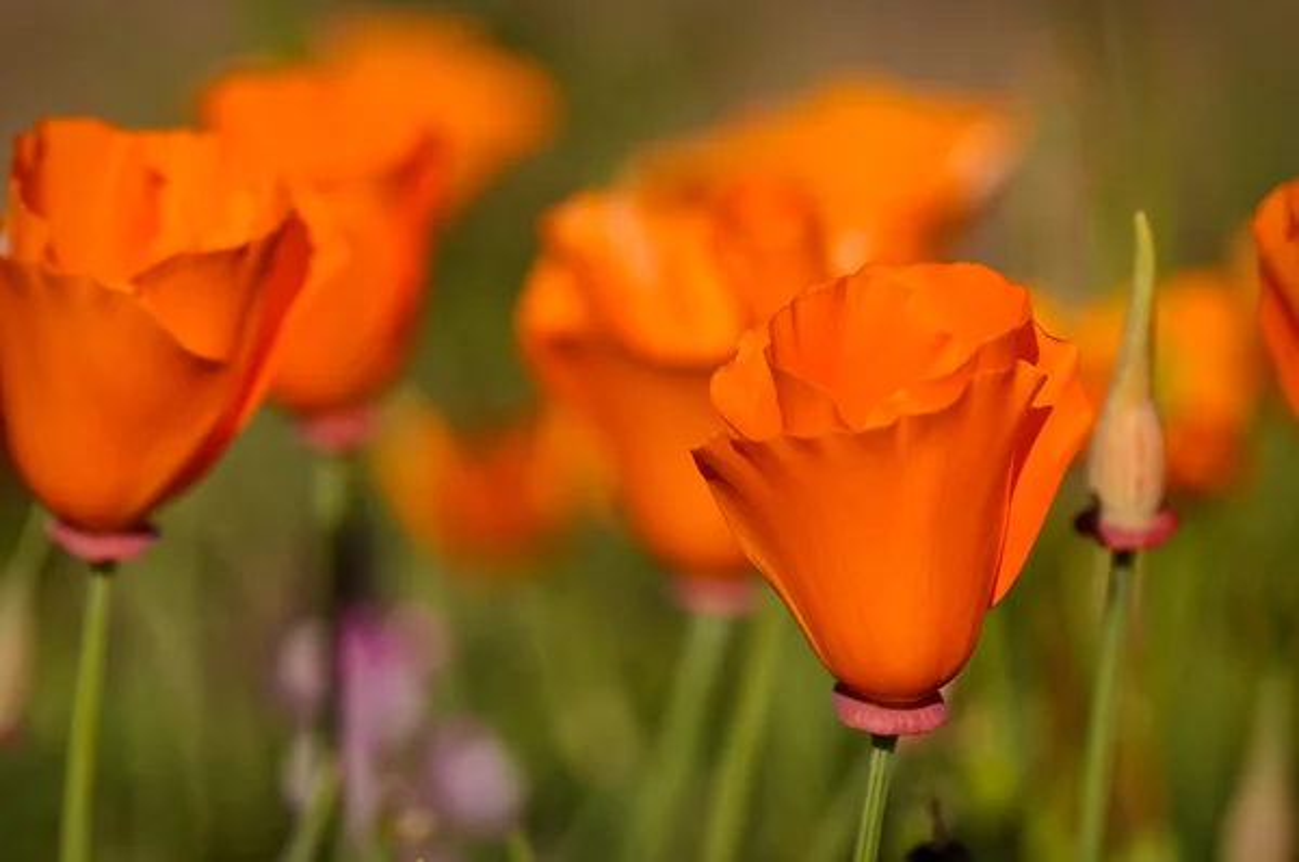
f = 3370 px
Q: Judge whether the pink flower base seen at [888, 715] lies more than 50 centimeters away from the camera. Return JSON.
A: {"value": false}
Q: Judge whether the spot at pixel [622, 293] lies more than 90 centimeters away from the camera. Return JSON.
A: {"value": false}
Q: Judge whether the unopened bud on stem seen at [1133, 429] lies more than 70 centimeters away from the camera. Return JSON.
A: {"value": false}
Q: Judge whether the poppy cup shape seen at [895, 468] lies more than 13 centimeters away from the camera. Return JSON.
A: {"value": true}
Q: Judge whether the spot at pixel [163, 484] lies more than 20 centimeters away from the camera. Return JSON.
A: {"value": true}
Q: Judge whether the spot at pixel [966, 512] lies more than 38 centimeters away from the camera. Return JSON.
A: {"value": false}
